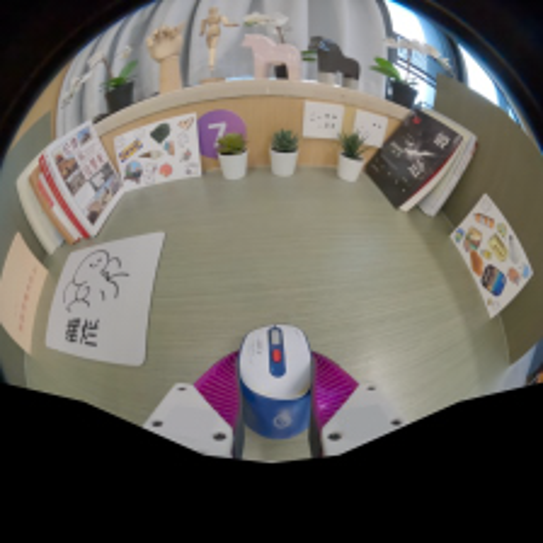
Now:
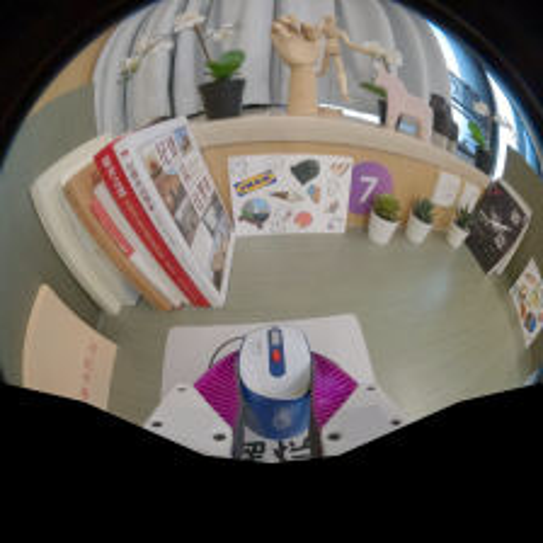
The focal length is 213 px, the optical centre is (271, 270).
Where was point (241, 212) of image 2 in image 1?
[124, 173]
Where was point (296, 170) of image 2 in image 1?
[154, 134]
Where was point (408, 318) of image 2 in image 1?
[218, 235]
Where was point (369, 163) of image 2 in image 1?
[214, 112]
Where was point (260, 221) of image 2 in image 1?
[137, 177]
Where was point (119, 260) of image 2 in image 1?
[48, 211]
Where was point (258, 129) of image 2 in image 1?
[127, 115]
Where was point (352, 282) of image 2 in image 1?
[180, 209]
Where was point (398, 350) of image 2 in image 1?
[190, 261]
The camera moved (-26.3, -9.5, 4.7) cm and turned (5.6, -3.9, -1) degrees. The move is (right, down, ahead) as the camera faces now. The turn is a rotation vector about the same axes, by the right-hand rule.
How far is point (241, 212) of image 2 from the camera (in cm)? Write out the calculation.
Match in image 1: (124, 173)
Lens distortion: too large to triangulate
Depth ~ 36.5 cm
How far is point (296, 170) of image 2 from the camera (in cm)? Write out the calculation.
Match in image 1: (154, 134)
Lens distortion: too large to triangulate
Depth ~ 32.3 cm
